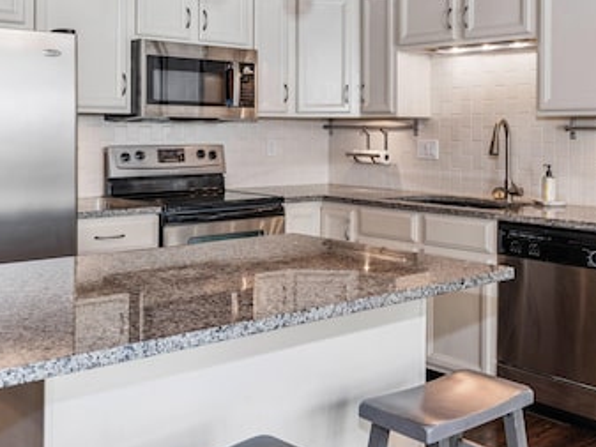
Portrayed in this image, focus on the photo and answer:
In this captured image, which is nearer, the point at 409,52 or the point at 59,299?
the point at 59,299

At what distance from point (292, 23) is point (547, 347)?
2.43 m

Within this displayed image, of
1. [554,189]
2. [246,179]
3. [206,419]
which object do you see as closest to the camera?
[206,419]

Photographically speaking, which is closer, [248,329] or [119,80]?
[248,329]

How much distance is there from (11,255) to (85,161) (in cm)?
123

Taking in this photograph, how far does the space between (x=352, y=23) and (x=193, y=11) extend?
39.5 inches

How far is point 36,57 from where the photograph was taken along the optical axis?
10.5 feet

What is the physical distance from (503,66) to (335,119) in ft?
4.41

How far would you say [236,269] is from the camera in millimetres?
2141

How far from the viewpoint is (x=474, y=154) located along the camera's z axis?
4525 mm

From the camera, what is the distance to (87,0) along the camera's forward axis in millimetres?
3914

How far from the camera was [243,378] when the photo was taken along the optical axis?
1.92 meters

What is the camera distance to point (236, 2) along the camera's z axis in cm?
449

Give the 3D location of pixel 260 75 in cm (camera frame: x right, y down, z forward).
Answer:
(-22, -89, 465)

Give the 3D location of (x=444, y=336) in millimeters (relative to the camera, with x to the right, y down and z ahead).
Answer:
(741, 567, 4014)

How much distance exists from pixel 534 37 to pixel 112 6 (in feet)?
7.02

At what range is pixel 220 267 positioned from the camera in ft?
7.10

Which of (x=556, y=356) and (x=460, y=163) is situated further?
(x=460, y=163)

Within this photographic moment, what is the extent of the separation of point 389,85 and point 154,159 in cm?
144

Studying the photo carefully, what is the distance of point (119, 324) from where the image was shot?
1.56 meters

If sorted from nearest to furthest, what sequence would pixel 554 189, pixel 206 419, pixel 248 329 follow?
pixel 248 329
pixel 206 419
pixel 554 189

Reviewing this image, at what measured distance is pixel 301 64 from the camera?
4.75 meters

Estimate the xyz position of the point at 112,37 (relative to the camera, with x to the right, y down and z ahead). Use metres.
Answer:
(-0.96, -0.96, 4.02)
